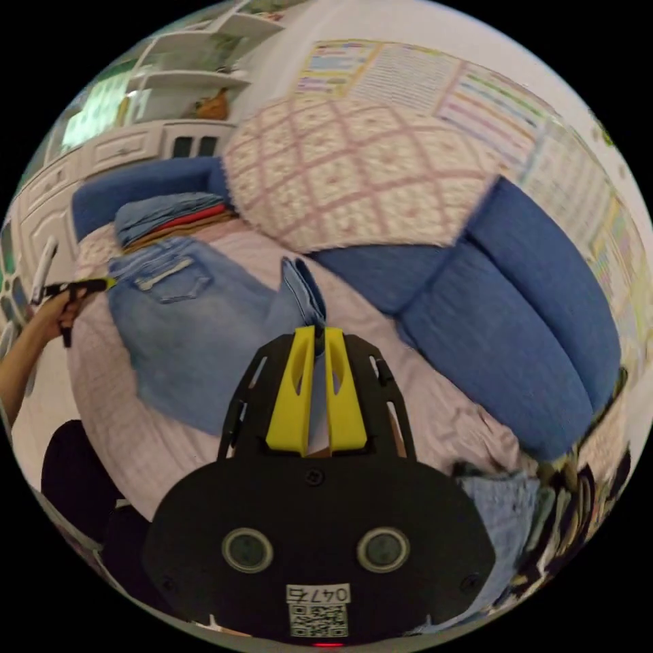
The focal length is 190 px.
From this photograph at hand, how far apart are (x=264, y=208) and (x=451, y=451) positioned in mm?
978

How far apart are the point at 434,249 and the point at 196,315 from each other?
63.4 centimetres

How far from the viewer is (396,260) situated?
499 mm

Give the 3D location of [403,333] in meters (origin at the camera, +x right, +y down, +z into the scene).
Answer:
(0.233, -0.002, 0.589)

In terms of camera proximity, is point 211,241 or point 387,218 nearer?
point 387,218

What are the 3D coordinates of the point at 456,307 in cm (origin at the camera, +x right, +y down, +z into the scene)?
(34.4, -7.3, 45.4)

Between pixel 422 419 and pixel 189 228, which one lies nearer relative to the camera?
pixel 422 419

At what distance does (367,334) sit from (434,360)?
22.2 cm

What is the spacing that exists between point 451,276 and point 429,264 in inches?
2.87

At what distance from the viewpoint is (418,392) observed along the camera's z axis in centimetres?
47.7

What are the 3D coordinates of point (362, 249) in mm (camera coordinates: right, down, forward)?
(94, -239, 514)

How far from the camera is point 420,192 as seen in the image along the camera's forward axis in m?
0.397

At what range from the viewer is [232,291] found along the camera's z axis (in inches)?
18.12

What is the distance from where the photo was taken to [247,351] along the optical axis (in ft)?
1.259

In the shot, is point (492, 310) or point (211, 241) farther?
point (211, 241)

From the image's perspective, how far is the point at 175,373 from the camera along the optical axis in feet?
0.924

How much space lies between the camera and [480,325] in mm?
422

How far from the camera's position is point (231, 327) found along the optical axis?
401mm

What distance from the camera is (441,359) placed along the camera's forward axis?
1.665 feet

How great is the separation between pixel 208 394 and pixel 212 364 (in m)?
0.063

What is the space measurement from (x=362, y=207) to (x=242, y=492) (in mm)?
587
